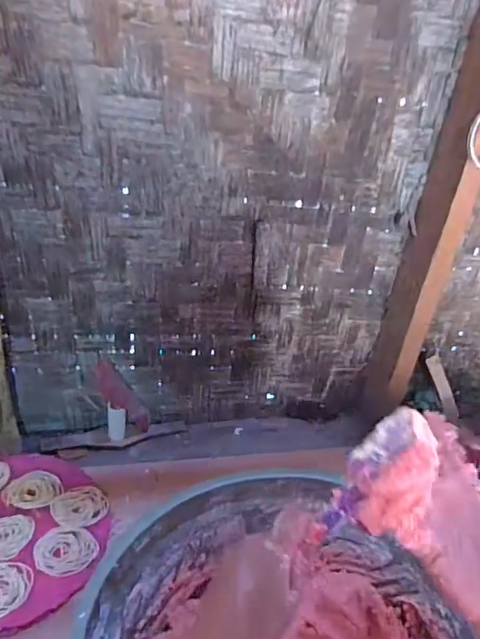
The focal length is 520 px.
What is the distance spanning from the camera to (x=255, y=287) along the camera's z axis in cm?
94.9

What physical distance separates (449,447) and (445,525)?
6.6 centimetres

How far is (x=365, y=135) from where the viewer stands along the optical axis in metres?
0.86

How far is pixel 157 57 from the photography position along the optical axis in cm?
75.3

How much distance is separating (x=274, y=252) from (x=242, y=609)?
0.67 metres

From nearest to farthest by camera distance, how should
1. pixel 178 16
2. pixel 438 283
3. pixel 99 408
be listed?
1. pixel 178 16
2. pixel 438 283
3. pixel 99 408

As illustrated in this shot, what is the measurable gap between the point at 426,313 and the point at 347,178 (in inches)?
10.38

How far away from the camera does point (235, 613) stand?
343mm

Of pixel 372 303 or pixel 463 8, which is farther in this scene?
pixel 372 303

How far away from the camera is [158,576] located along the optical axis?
551mm

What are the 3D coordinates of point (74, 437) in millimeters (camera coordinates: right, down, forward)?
(-317, 232, 992)

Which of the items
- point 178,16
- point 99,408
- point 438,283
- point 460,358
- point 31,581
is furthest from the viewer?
point 460,358

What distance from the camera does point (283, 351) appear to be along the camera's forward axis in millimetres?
1037

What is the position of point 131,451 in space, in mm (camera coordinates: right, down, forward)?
(-212, 263, 1003)

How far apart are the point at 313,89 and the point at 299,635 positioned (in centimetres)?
72.3

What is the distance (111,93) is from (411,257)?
53.5 cm

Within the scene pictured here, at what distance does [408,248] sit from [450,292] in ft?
0.51

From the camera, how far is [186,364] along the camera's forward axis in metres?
1.01

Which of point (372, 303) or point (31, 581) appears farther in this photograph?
point (372, 303)

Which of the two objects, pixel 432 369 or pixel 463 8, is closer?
pixel 463 8

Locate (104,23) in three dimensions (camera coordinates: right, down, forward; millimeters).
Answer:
(-165, -355, 725)

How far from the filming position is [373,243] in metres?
0.96

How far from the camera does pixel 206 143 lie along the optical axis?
0.82m
